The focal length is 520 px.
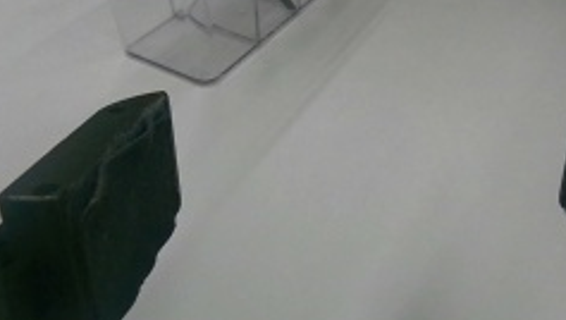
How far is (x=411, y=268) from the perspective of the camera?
0.610 feet

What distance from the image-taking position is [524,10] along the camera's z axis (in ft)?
0.991

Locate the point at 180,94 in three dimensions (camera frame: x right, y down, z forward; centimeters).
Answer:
(-4.9, -3.2, 25.9)

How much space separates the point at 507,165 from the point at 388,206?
59 mm

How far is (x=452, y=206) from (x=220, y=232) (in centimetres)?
9.2

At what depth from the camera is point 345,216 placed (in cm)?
20.4

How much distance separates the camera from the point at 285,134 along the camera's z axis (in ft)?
0.777

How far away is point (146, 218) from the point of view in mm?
95

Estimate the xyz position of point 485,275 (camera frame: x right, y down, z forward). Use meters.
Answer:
(0.074, 0.042, 0.182)

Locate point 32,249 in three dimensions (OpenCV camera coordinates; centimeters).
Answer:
(-3.4, 1.2, 7.5)

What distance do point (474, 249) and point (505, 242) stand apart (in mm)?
13

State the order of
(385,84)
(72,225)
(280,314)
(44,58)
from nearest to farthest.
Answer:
1. (72,225)
2. (280,314)
3. (385,84)
4. (44,58)

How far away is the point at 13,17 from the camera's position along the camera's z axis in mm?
311

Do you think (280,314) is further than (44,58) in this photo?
No

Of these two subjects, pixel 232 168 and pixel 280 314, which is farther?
pixel 232 168

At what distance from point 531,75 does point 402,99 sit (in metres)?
0.074

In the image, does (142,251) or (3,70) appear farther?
(3,70)

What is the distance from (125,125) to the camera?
0.091 m

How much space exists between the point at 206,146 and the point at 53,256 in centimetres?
16.0

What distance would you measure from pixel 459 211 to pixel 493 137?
0.158 ft

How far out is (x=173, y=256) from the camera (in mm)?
196

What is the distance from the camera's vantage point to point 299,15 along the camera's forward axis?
0.998ft

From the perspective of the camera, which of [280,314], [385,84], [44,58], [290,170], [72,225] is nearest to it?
[72,225]
